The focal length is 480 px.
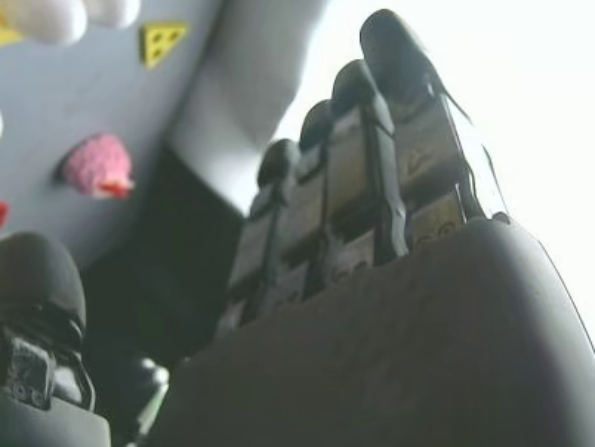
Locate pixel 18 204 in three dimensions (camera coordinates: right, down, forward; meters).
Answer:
(-0.275, -0.018, 0.454)

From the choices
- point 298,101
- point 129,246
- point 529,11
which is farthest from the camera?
point 129,246

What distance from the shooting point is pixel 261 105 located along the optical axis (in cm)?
50.9

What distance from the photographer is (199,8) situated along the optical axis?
1.400 ft

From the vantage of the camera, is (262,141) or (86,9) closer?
(86,9)

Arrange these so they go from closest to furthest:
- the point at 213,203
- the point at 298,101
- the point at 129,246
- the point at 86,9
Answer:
1. the point at 86,9
2. the point at 298,101
3. the point at 213,203
4. the point at 129,246

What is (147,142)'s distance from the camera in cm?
57.2

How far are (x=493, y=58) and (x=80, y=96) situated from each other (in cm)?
33.3

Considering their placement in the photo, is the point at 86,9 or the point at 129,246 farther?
the point at 129,246

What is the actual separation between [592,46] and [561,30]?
0.90 inches

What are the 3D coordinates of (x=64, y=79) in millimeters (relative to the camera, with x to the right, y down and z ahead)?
(-181, -112, 358)

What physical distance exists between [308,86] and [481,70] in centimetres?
15.7

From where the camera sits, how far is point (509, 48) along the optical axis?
1.189 ft

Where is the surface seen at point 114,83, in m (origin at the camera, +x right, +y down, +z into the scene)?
(-0.164, -0.126, 0.418)

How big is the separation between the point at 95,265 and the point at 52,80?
490 mm

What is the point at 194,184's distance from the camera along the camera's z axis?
65.2cm

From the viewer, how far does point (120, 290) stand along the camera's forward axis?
0.784 meters

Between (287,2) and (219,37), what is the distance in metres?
0.095

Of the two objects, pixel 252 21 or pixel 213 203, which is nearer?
pixel 252 21

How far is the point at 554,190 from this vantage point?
0.414 metres

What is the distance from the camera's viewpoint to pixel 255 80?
493 mm

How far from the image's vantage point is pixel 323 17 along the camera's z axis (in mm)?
412

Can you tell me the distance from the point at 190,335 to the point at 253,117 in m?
0.418
